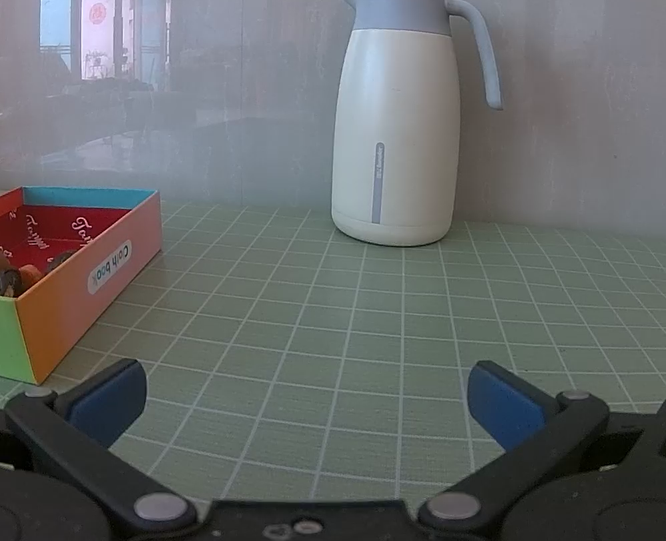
Question: what depth is point 8,97 at
(Unit: cm) Digits only.
Answer: 62.3

Question: The green desk located at 388,315 closer than 70 centimeters to the lens? (Y/N)
Answer: Y

Question: Camera-to-point 383,456 range? (Unit: cm) Digits only.
Answer: 23.0

Question: Depth estimate for point 183,289, please. (Unit: cm) Digits only.
Answer: 38.9

